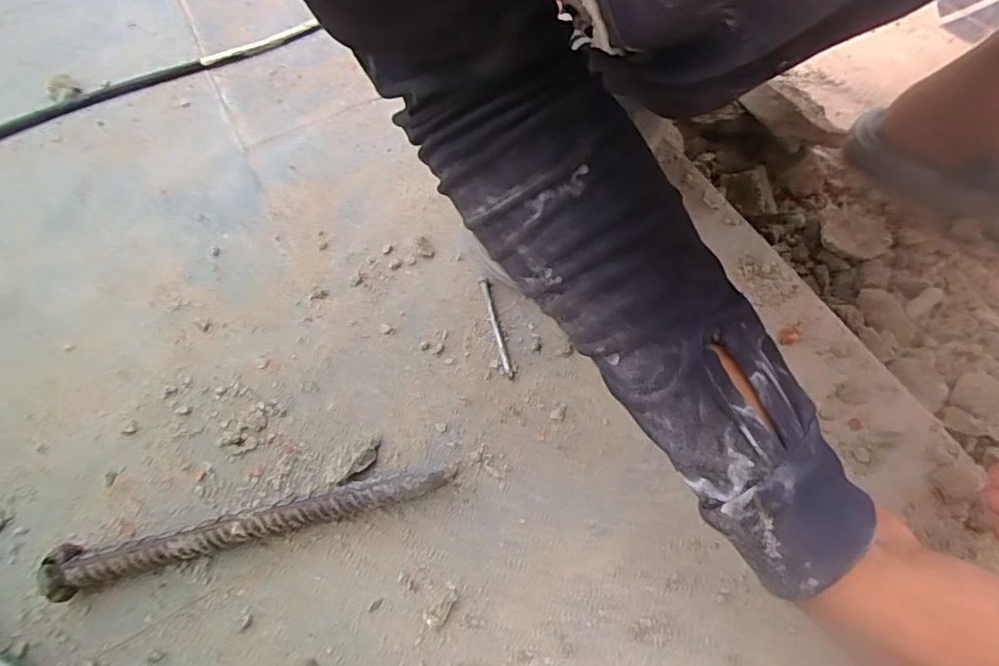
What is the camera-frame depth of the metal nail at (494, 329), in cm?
36.5
